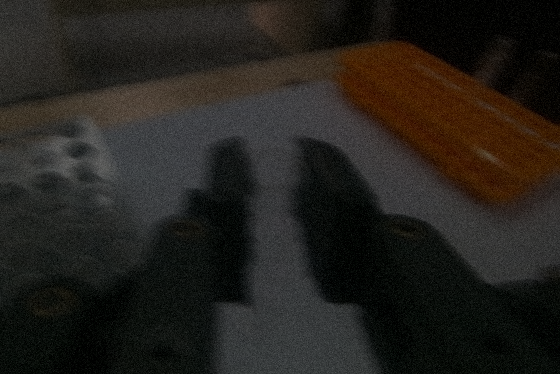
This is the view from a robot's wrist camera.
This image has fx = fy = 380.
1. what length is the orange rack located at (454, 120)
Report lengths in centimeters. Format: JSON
{"answer_cm": 23.9}
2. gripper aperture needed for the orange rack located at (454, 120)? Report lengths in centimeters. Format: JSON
{"answer_cm": 9.6}
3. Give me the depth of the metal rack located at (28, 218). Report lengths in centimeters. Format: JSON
{"answer_cm": 21.1}
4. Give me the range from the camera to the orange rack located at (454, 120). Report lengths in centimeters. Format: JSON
{"answer_cm": 38.1}
